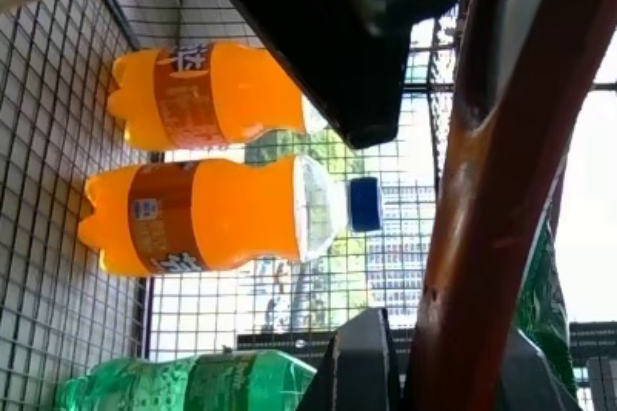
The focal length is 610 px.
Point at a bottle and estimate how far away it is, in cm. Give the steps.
Position in the image: (205, 214)
Edge pixels: (79, 225), (380, 201)
Apparent size = √((380 − 79)² + (225 − 201)²) = 302 px
Physical size ≈ 16.1 cm
Depth = focal length × physical size / apparent size = 610 × 16.1 / 302 = 32.5 cm
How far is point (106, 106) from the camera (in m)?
0.36
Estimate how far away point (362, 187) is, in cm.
31.9
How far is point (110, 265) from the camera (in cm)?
33.7
